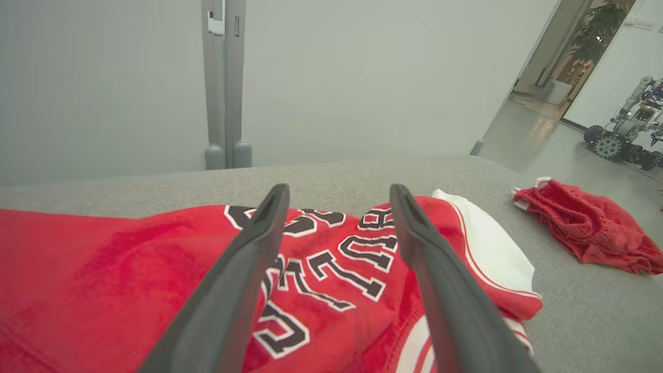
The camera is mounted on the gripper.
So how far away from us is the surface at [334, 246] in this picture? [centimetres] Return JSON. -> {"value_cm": 19.4}
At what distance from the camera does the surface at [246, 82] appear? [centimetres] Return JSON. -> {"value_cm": 53.5}
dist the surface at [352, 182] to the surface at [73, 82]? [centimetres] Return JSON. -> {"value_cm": 49.4}
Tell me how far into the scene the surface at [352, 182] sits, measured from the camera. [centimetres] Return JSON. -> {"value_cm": 33.6}
